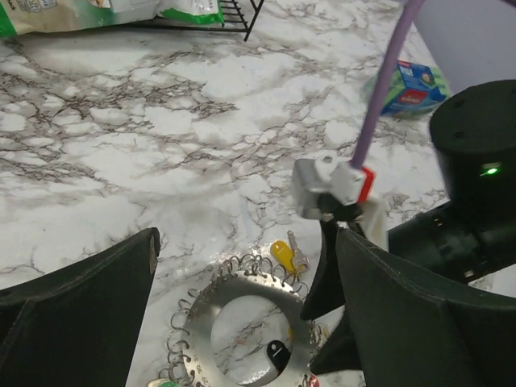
On which side, left or right, of the fingers is the yellow tag at (282, 253)?
Answer:
right
How far ahead, along the approach direction, is the yellow tag at (282, 253) from the gripper fingers? Answer in centimeters. Leave out the unit.
Answer:
11.0
